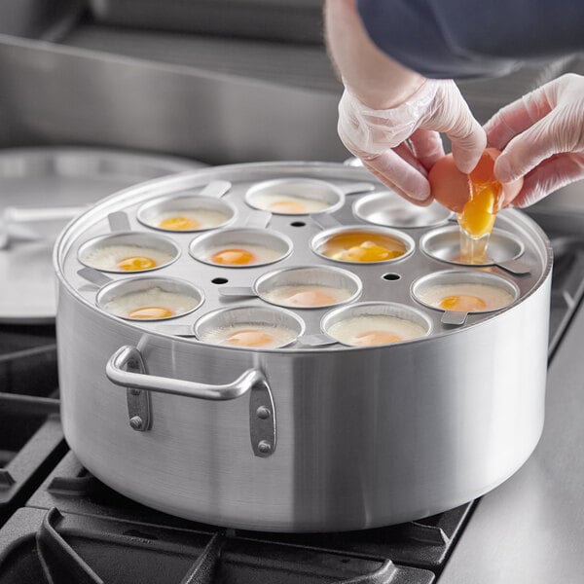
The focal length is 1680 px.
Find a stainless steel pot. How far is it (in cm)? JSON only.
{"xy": [300, 392], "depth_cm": 106.9}
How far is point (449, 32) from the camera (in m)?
0.909
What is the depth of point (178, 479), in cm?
111.7
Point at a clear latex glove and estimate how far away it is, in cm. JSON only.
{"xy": [412, 137], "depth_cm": 128.0}
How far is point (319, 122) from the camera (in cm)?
167.2
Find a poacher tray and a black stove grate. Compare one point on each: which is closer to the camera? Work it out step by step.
Poacher tray: pixel (297, 248), depth ≈ 129.3 cm
Black stove grate: pixel (362, 542), depth ≈ 114.8 cm
Comparison: 114.8 < 129.3
Answer: black stove grate
